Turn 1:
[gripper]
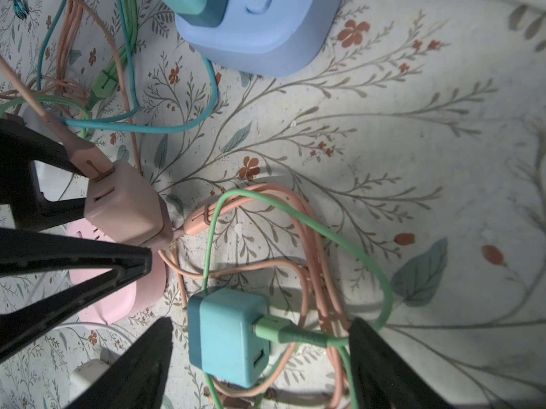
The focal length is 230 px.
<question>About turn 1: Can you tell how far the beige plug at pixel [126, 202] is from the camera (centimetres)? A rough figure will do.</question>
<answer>Approx. 12 centimetres</answer>
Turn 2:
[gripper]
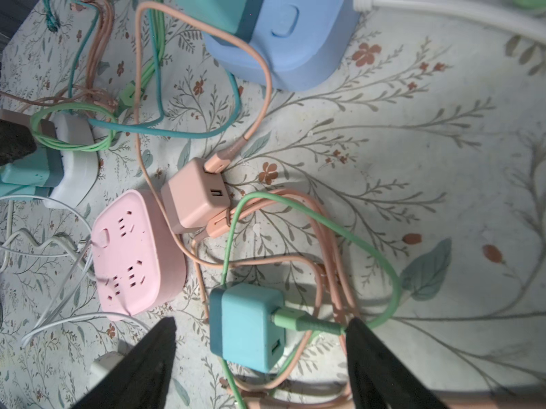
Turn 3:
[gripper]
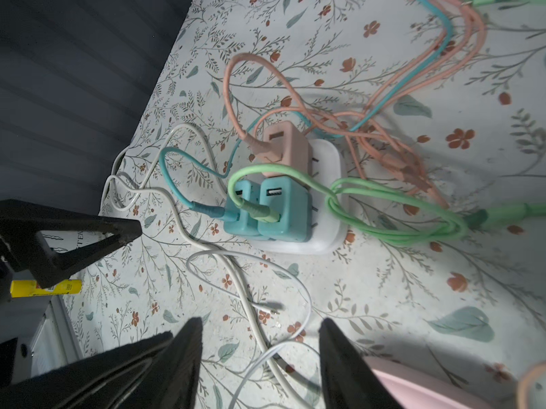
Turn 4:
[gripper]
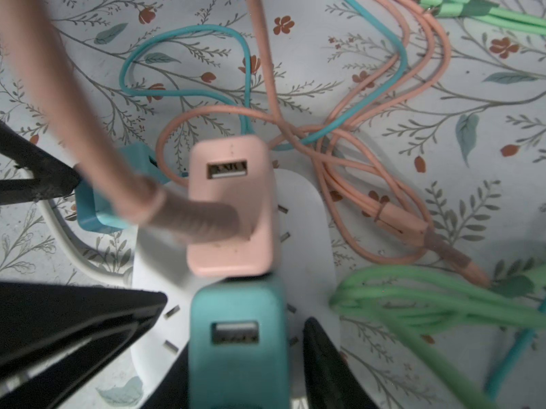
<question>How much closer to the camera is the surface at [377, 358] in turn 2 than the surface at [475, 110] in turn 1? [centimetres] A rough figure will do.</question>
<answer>3 centimetres</answer>
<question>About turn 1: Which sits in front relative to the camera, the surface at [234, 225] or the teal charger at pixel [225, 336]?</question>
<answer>The teal charger at pixel [225, 336]</answer>
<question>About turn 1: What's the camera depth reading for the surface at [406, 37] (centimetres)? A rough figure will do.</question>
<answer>Approx. 11 centimetres</answer>
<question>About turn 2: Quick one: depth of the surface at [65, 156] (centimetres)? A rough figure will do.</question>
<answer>Approx. 26 centimetres</answer>
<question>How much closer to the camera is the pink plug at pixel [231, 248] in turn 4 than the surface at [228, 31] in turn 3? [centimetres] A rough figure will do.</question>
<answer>30 centimetres</answer>
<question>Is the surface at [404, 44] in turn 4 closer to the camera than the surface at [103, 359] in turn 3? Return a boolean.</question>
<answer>False</answer>
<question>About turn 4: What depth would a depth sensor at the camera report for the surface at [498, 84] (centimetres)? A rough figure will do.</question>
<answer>Approx. 15 centimetres</answer>
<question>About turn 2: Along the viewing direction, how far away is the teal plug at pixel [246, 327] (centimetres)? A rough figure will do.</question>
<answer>Approx. 14 centimetres</answer>
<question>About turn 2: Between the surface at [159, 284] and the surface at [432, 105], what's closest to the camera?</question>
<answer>The surface at [432, 105]</answer>
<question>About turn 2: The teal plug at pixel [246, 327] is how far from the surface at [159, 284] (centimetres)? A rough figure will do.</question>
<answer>Approx. 8 centimetres</answer>
